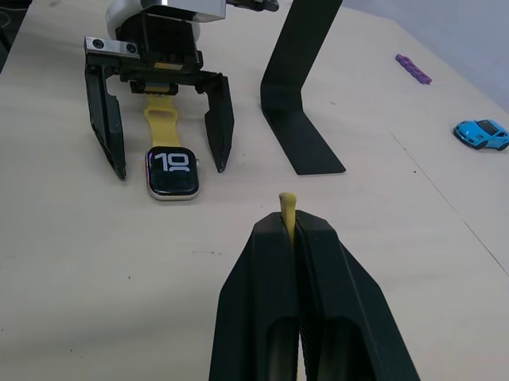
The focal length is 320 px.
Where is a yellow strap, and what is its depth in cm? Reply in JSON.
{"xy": [161, 114], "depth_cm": 26.5}
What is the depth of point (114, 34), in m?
0.22
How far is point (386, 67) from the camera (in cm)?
56.1
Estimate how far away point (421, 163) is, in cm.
36.6
